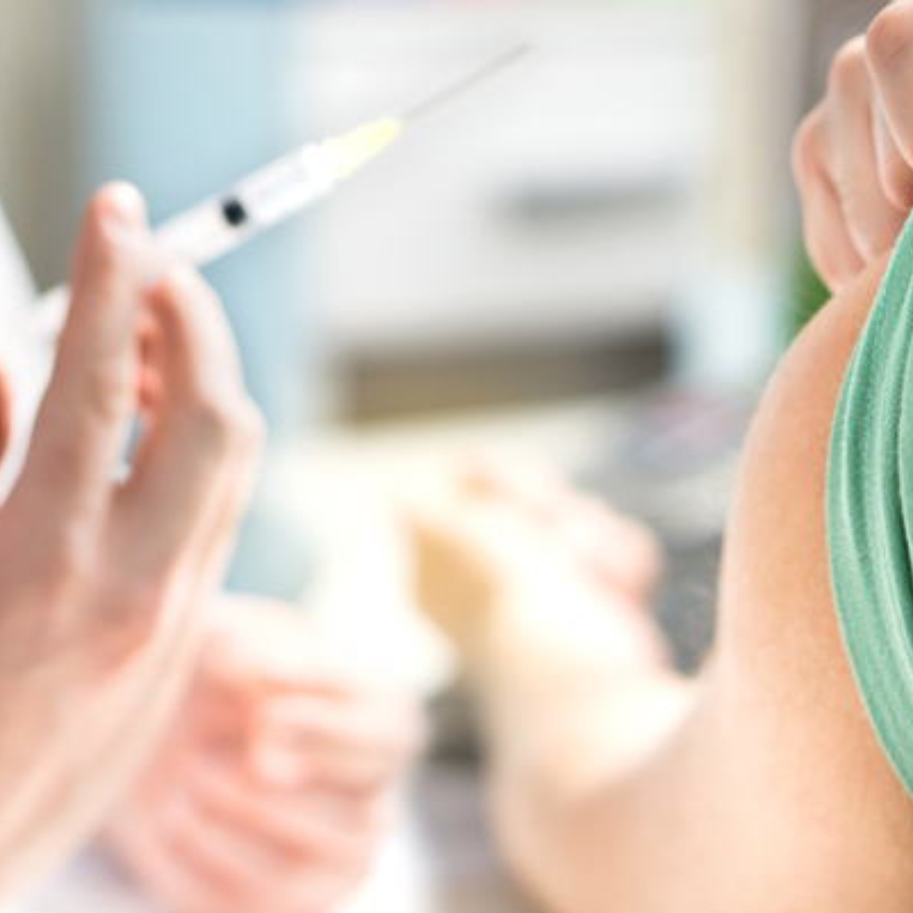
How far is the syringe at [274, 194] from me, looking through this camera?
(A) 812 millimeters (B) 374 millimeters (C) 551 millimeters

(B) 374 millimeters

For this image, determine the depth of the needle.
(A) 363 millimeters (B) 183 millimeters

(A) 363 millimeters

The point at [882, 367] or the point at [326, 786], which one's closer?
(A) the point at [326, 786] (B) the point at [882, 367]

(B) the point at [882, 367]

